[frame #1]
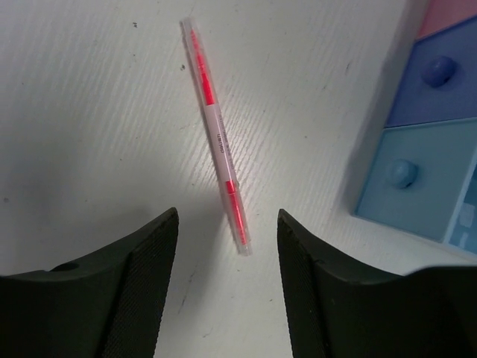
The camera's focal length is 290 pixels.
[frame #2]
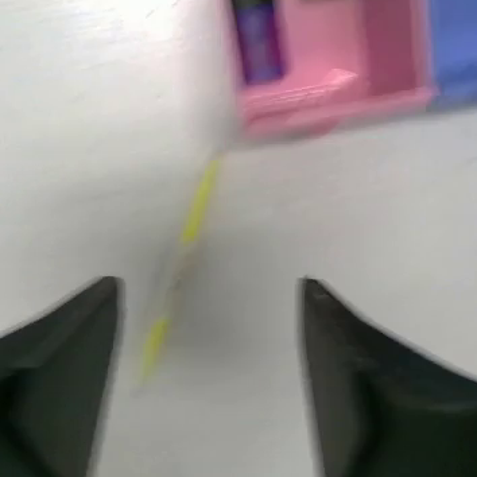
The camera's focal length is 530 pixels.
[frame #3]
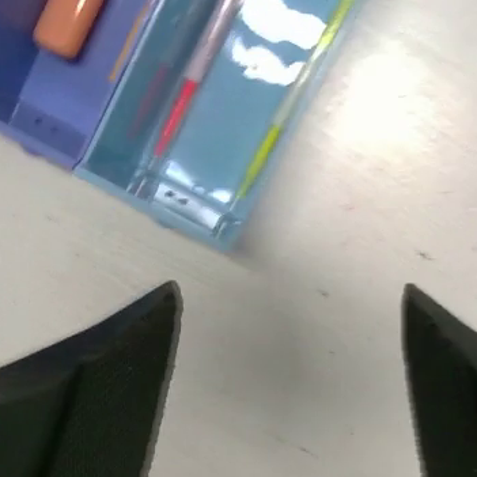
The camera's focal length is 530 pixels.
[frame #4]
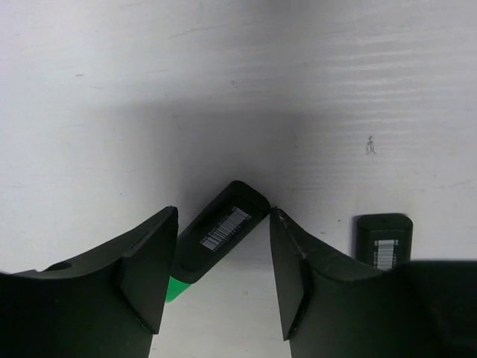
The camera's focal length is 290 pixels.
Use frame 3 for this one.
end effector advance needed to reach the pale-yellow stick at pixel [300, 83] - 0.17m
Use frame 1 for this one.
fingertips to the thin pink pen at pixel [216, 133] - 0.06m
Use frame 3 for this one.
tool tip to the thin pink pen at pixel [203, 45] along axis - 0.18m
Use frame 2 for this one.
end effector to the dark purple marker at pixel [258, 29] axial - 0.14m
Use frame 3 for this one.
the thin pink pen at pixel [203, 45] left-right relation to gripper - Left
